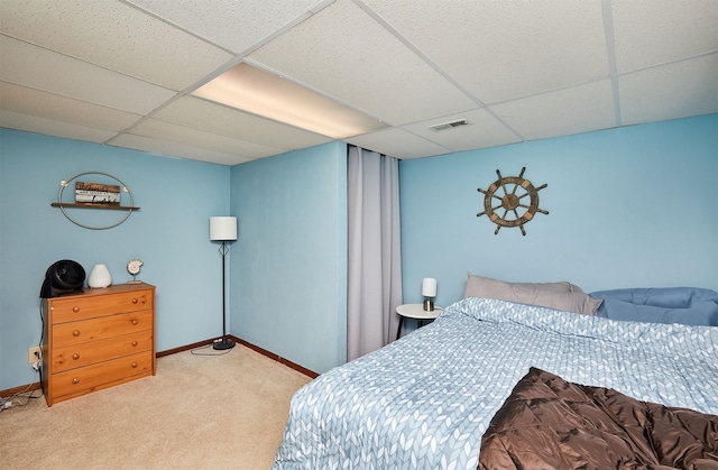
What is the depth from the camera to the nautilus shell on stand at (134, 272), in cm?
334.9
